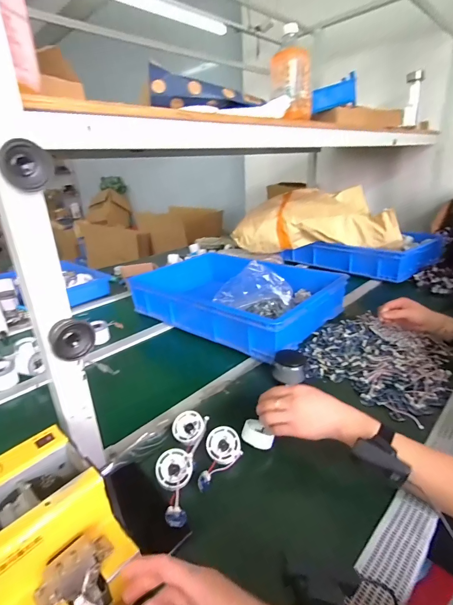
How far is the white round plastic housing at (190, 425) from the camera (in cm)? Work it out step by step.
Opposite edges: (188, 410), (187, 445)
Actual size ~ 6.4 cm
Size in the image = sqrt((188 - 187)**2 + (445 - 410)**2) = 35 px
Focal length ~ 320 px
Depth = focal length * actual size / size in the image = 320 * 6.4 / 35 = 58.5 cm
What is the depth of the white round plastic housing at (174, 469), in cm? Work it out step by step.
Opposite edges: (174, 448), (174, 491)
Actual size ~ 6.7 cm
Size in the image = 491 - 448 = 43 px
Depth = focal length * actual size / size in the image = 320 * 6.7 / 43 = 49.9 cm
